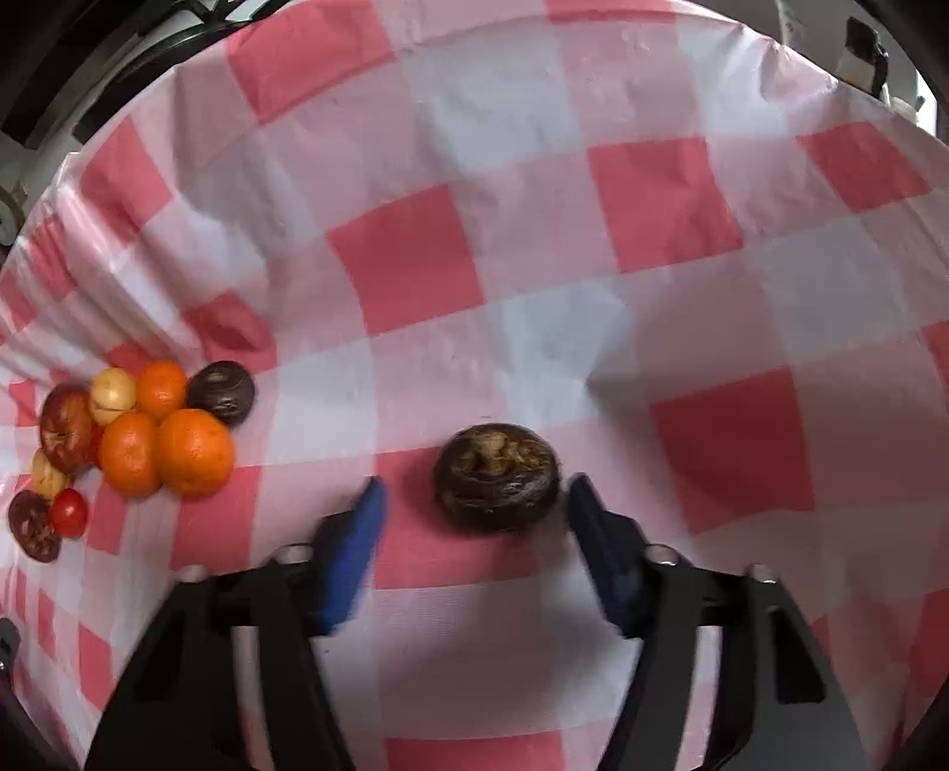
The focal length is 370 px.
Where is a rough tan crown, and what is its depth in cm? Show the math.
Pixel: (491, 450)
Endpoints: (469, 449), (544, 461)
Span in pixels = sqrt((544 - 469)**2 + (461 - 449)**2) = 76 px
Actual span ~ 2.4 cm
Depth = focal length * actual span / span in pixels = 370 * 2.4 / 76 = 11.7 cm
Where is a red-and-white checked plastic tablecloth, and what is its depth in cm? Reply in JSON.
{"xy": [682, 196], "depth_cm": 11.5}
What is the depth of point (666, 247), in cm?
12.4
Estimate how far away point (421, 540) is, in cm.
11.8
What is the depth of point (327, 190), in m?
0.119
